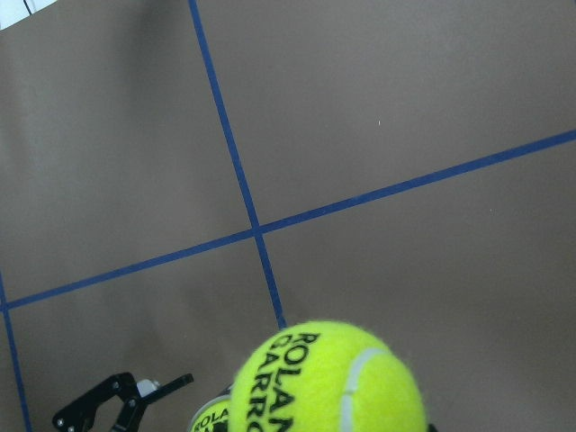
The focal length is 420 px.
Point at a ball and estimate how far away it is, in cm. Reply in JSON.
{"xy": [322, 375], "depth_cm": 12.6}
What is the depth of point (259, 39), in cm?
50.3
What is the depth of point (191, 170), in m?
0.523
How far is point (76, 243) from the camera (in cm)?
56.9
